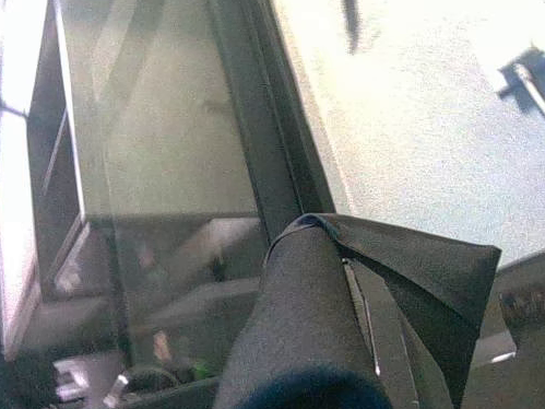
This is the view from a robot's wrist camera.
Question: Give me the range from the camera to pixel (x=221, y=4). (Unit: inches) Digits only.
Answer: 32.1

Question: What's the distance between pixel (x=301, y=114) and pixel (x=393, y=164)? (Unit: inches) Digits only.
Answer: 8.0

Question: Is pixel (x=320, y=289) in front of pixel (x=464, y=301), as seen from the camera? Reply YES or NO.
Answer: YES.

Question: Could you check which is nearer to the camera, pixel (x=301, y=114) or pixel (x=484, y=231)?
Answer: pixel (x=484, y=231)

Question: Along the viewing direction, how far away is pixel (x=393, y=164)? (Unit: inches) Digits only.
Answer: 24.3

Question: Straight-line distance, pixel (x=285, y=15) to pixel (x=464, y=301)? (Unit: inches) Digits only.
Answer: 30.2

